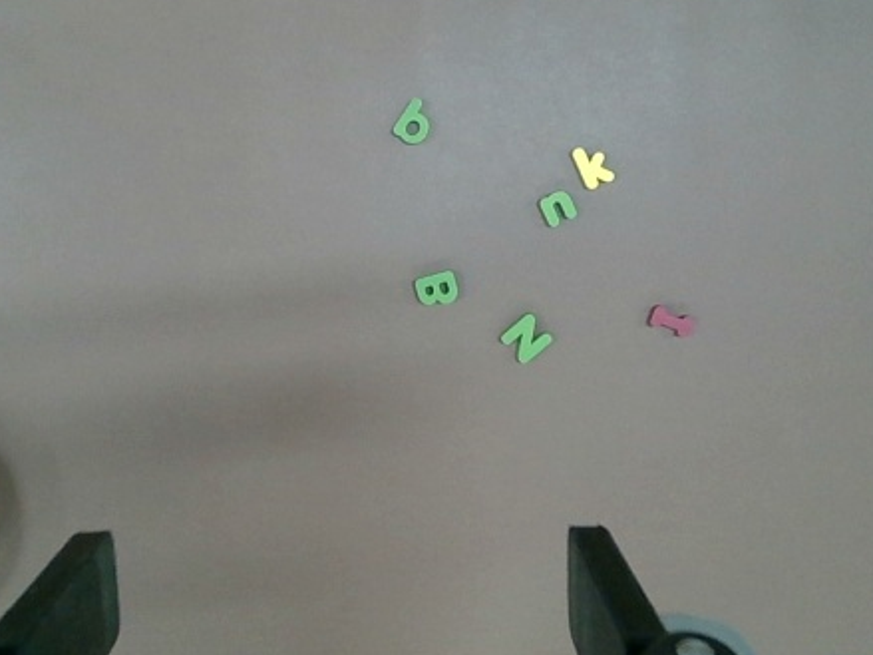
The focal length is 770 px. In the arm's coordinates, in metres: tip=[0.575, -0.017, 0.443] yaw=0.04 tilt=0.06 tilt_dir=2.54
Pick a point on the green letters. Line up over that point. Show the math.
Green letters: at (436, 291)
Going straight down, the gripper lands at: (401, 289)
Gap right in the picture ≈ 0.027 m
Gap up in the picture ≈ -0.002 m
Picture right, in the arm's axes = (cos(yaw), sin(yaw)) = (cos(0.04), sin(0.04)) = (0.999, 0.040)
Picture up, in the arm's axes = (-sin(yaw), cos(yaw)) = (-0.040, 0.999)
Move = gap right · picture right + gap up · picture up = 0.027 · (0.999, 0.040) + (-0.002) · (-0.040, 0.999) = (0.027, -0.001) m
Goal = tip + move = (0.575, -0.017) + (0.027, -0.001) = (0.602, -0.018) m
Distance to move = √(0.027² + (-0.001)²) = 0.027 m
Lined up already (within 0.02 m)? 0.027 ≥ 0.02, so no
